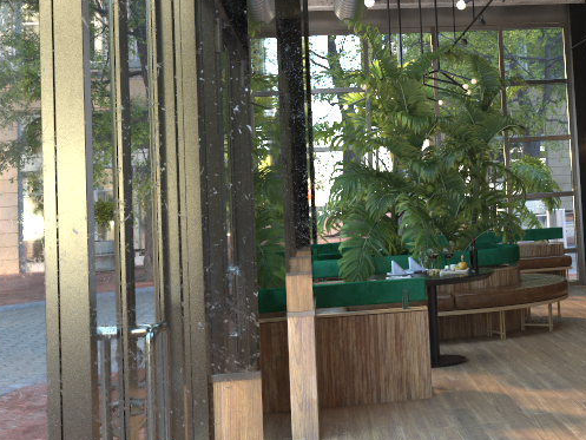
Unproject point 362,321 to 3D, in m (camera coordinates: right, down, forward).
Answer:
(0.50, 0.71, 7.54)

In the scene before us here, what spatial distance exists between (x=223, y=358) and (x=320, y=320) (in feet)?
19.7

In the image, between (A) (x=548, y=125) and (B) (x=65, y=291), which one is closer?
(B) (x=65, y=291)

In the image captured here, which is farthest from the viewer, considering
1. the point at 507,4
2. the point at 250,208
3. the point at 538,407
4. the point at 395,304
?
the point at 507,4

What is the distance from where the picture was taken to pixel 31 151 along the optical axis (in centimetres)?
158

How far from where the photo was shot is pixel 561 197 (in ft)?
48.1

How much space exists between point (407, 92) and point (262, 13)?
29.6ft

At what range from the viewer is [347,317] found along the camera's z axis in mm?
7541

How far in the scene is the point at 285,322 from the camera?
2503 millimetres

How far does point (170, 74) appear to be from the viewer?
1569 millimetres

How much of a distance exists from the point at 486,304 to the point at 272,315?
8191mm

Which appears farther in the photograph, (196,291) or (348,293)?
(348,293)

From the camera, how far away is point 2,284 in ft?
5.19

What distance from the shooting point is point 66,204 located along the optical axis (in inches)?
62.1

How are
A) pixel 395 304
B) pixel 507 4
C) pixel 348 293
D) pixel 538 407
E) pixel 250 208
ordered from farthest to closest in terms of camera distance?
pixel 507 4
pixel 395 304
pixel 348 293
pixel 538 407
pixel 250 208

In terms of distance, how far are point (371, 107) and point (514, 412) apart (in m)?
8.41

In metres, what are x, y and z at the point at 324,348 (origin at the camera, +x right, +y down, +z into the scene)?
(0.24, 0.89, 7.55)

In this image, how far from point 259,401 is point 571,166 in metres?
13.7

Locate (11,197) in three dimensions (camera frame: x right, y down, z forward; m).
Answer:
(-0.39, -0.04, 1.58)

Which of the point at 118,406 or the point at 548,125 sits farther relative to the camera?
the point at 548,125

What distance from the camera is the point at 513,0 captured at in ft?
45.1

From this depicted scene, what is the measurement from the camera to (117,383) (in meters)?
1.58

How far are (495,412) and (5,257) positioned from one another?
18.6ft
